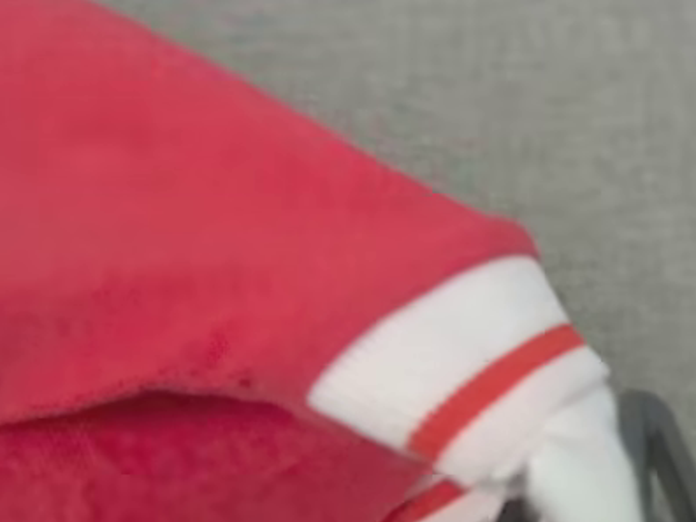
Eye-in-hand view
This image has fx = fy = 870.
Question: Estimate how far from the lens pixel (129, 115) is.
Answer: Estimated at 12.7 centimeters.

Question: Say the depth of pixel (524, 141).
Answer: Pixel (524, 141) sits about 19.1 centimeters away.

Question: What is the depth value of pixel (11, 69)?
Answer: 13.6 centimeters or so.

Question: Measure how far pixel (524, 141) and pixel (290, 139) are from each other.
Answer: Around 8.3 centimeters, point to point.

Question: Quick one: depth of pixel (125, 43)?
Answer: 13.9 centimeters.

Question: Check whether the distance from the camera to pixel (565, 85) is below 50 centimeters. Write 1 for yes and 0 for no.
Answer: 1

